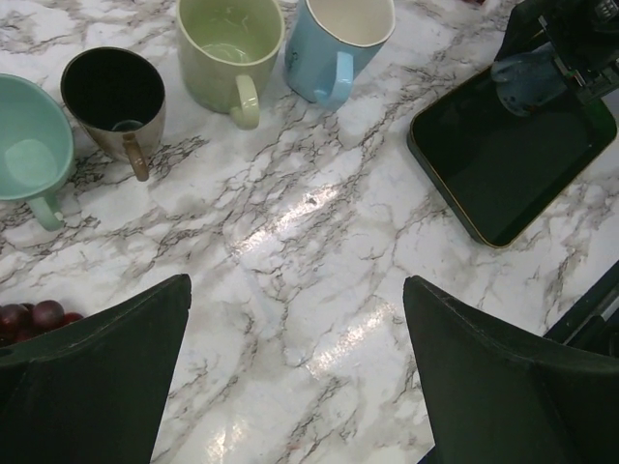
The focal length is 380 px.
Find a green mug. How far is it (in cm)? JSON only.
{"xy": [37, 163], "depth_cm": 31.4}
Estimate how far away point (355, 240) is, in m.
0.395
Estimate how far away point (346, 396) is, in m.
0.360
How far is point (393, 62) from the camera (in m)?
0.456
